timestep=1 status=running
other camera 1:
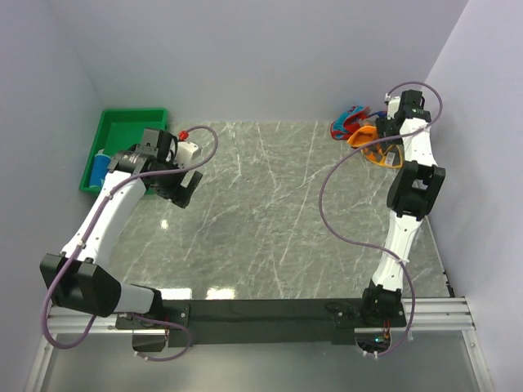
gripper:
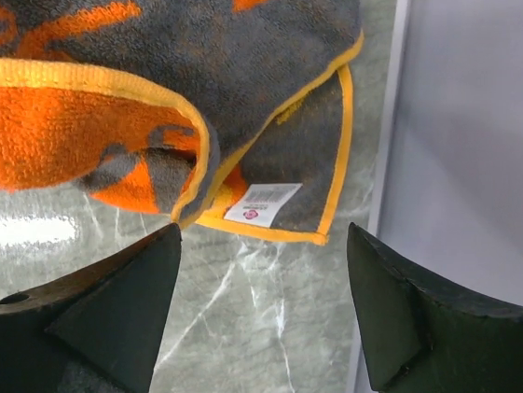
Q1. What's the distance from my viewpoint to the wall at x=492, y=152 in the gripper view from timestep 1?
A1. 16.7 centimeters

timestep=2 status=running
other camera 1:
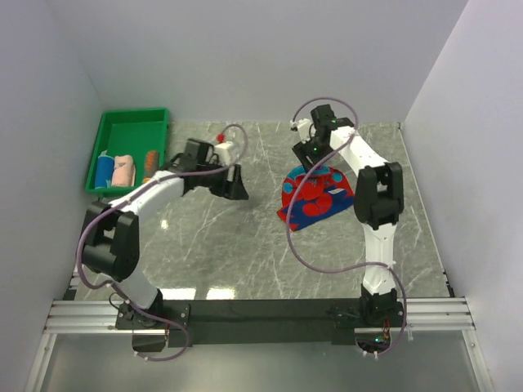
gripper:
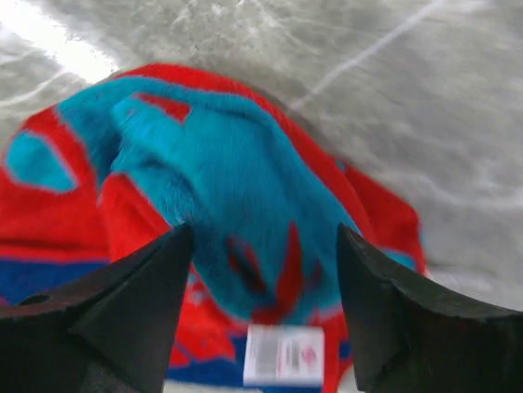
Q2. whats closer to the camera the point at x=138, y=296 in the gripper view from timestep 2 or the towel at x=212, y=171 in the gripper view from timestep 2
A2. the point at x=138, y=296 in the gripper view from timestep 2

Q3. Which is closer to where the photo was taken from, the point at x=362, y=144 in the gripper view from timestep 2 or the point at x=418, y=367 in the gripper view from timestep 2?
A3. the point at x=418, y=367 in the gripper view from timestep 2

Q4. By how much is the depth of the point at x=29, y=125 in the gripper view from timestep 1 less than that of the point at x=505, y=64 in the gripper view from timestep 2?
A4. 6.1 centimeters

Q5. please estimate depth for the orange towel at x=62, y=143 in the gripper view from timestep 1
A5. 11.6 centimeters

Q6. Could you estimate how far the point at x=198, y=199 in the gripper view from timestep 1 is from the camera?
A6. 16.4 centimeters

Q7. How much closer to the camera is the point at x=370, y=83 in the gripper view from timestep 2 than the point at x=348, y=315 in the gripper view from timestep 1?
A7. 9.7 centimeters

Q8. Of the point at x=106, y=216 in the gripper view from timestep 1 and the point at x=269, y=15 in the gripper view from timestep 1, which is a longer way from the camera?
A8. the point at x=106, y=216 in the gripper view from timestep 1

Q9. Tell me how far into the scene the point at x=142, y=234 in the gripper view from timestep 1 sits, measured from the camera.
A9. 22.1 centimeters

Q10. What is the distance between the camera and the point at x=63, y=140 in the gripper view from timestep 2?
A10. 17.1 centimeters

